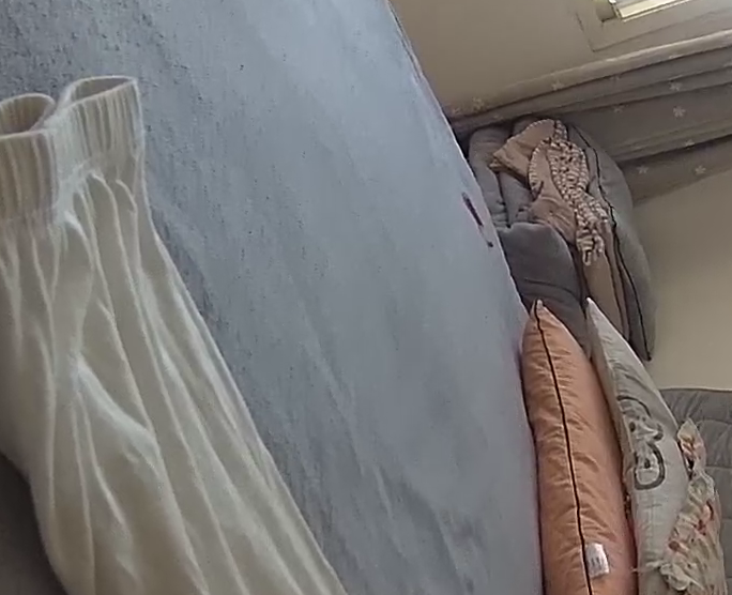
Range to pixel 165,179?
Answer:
Roughly 32.2 cm.
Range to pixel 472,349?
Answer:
Roughly 88.0 cm.
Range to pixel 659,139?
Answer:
Roughly 241.6 cm.
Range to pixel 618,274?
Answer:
Roughly 194.9 cm.
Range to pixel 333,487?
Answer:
Roughly 38.5 cm.
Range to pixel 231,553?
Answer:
Roughly 27.5 cm.
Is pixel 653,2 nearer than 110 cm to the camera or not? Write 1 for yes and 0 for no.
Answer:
0
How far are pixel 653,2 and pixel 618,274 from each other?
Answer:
The distance is about 98.8 cm.
